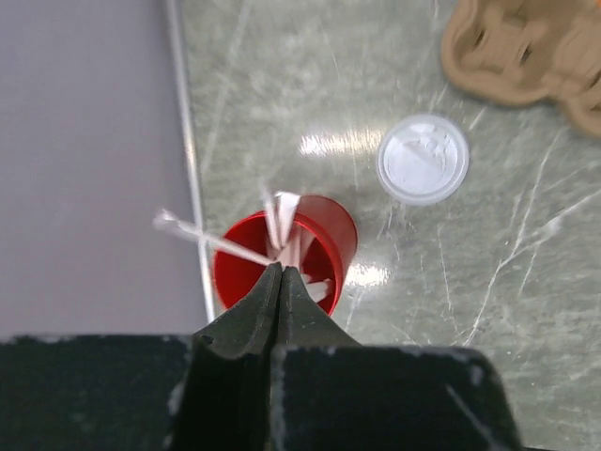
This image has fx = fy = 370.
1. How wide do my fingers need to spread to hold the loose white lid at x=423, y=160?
A gripper closing on the loose white lid at x=423, y=160 needs an opening of about 9.3 cm.
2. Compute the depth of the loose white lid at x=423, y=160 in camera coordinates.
Measured from the camera, the loose white lid at x=423, y=160 is 39.0 cm away.
